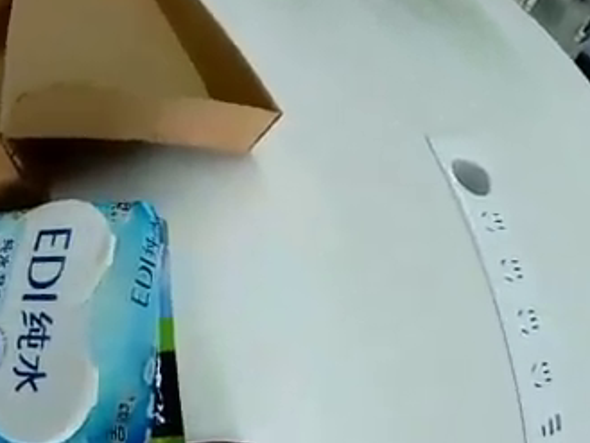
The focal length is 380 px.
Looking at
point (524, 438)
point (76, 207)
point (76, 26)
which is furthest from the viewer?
point (76, 26)

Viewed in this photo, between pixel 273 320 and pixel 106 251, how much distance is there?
0.10 m

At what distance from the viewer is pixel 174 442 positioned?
0.16 m

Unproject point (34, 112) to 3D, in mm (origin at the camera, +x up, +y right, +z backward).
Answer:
(56, -111, -136)

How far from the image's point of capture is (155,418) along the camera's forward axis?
16.1cm

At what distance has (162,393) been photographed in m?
0.17

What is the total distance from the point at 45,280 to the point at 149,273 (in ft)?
0.17

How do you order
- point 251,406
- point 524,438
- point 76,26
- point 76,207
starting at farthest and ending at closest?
point 76,26
point 524,438
point 251,406
point 76,207

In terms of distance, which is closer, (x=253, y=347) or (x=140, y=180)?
(x=253, y=347)

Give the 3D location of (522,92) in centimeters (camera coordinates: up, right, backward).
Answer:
(19.5, 31.7, -43.9)

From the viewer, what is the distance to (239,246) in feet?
0.74

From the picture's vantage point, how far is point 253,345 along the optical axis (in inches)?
7.78

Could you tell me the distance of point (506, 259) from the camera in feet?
0.90

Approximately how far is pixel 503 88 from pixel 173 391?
0.50 metres

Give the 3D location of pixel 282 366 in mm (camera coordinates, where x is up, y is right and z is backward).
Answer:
(-78, -6, -195)

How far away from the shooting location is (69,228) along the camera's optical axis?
14.6 cm

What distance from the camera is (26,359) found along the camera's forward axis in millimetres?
111

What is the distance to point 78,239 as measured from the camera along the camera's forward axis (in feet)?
0.47

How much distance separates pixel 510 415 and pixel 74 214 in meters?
0.29

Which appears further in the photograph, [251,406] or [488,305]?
[488,305]

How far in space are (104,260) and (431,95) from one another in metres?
0.34

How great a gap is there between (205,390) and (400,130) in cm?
25.7
